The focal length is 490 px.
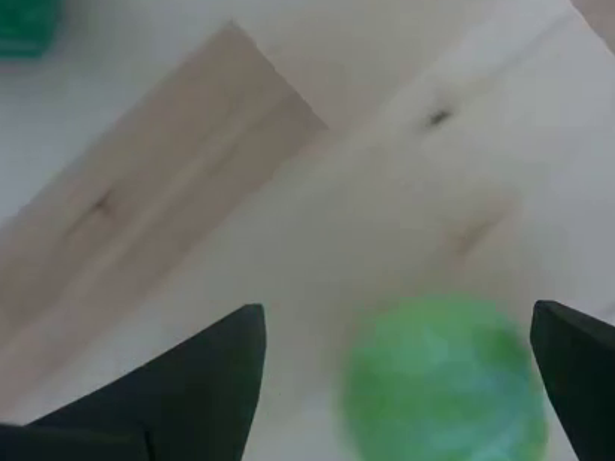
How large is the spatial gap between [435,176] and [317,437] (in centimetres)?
8.0

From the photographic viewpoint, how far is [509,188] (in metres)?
0.130

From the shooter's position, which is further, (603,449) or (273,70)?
(273,70)

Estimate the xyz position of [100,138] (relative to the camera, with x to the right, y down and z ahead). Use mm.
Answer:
(-53, -24, 132)

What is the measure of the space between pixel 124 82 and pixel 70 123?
17 millimetres

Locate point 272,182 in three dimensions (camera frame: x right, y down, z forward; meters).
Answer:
(-0.009, -0.013, 0.132)

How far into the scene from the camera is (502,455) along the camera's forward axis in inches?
4.87

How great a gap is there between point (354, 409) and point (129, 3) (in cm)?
12.4

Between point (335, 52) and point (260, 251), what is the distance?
56 mm

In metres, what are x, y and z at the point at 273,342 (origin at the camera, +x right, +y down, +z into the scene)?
(-0.009, 0.031, 0.135)

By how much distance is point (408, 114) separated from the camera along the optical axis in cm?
12.9

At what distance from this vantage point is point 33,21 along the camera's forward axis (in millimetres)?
112

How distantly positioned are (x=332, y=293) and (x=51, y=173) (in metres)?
0.080

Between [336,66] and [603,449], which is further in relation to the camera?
[336,66]

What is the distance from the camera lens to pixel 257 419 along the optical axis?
136mm

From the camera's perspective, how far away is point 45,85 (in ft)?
0.433

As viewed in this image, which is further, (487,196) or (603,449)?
(487,196)

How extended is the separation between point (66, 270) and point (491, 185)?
11.7 cm

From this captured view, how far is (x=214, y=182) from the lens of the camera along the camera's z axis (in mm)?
132

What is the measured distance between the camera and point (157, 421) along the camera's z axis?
0.205 feet

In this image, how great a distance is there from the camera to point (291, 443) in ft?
0.447
